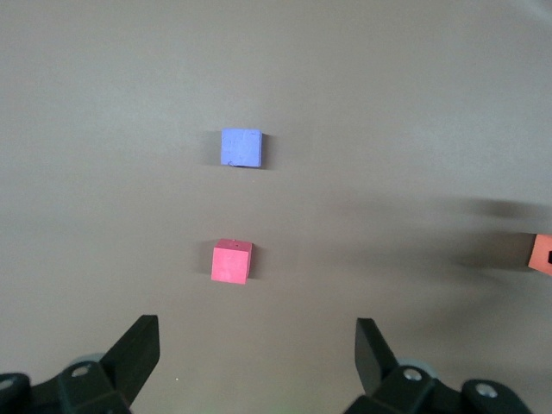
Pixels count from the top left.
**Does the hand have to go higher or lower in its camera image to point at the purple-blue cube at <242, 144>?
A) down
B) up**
B

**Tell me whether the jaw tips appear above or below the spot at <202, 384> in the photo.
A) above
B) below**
A

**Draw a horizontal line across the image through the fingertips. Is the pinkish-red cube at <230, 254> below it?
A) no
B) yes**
A

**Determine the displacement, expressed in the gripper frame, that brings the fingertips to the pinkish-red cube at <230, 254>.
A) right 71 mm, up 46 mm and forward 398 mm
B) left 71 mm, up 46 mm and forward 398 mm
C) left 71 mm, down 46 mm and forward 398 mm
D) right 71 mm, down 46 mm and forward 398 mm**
C

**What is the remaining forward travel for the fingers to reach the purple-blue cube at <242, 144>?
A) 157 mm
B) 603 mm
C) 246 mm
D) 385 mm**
D

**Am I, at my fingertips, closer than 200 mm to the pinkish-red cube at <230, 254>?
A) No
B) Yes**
A

